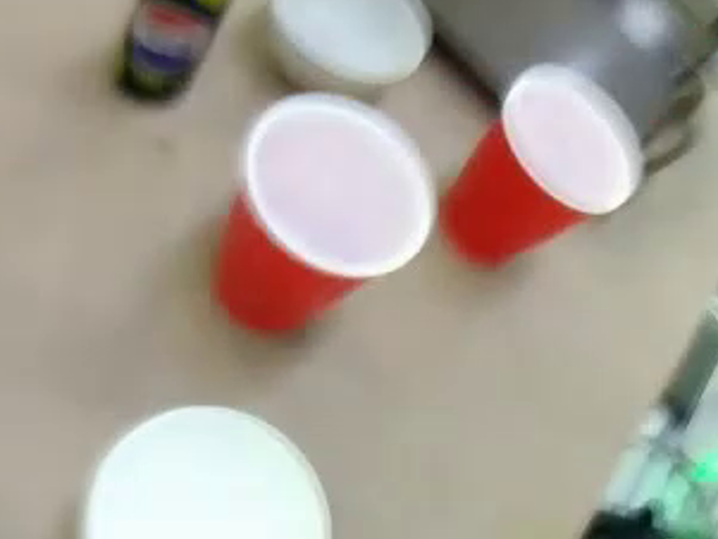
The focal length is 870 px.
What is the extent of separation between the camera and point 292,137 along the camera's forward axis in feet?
1.38

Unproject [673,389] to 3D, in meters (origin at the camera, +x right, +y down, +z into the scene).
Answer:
(0.327, 0.121, 0.853)

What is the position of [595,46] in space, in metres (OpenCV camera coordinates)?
(0.216, -0.212, 0.771)

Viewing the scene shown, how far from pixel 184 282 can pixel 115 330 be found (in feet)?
0.17

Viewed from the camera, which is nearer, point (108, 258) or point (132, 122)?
point (108, 258)

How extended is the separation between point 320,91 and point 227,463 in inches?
10.98

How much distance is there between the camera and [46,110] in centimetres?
48.2

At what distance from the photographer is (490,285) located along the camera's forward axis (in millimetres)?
579

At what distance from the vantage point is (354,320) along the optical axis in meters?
0.52

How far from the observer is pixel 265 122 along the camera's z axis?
0.41m

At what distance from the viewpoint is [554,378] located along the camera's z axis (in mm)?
570

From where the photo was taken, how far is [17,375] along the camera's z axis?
15.99 inches

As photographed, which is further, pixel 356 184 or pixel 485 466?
pixel 485 466

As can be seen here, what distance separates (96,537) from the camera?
0.34 metres

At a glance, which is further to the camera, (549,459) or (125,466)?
(549,459)

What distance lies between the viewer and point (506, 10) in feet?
2.39

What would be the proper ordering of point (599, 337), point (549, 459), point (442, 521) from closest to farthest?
point (442, 521)
point (549, 459)
point (599, 337)

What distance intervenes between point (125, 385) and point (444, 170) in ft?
0.93

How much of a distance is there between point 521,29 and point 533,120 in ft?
0.80

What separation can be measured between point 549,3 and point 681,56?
0.16 m

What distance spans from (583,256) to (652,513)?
0.799ft

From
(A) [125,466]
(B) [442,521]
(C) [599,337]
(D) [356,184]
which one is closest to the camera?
(A) [125,466]

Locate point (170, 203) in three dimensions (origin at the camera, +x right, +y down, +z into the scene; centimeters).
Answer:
(-10.9, -3.9, 49.2)
